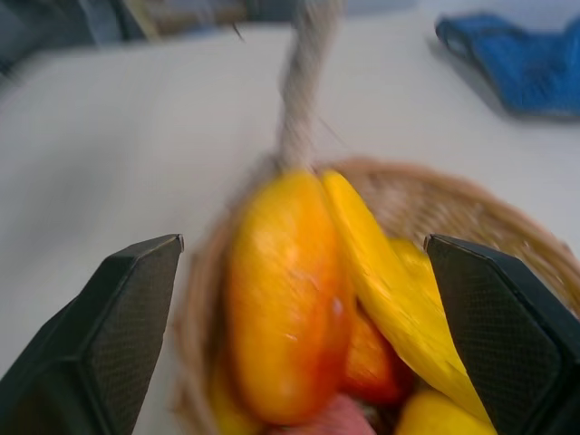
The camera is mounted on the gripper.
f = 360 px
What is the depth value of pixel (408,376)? 16.7 cm
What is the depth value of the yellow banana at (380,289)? 15.6 cm
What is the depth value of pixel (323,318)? 13.4 cm
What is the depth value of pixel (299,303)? 13.3 cm
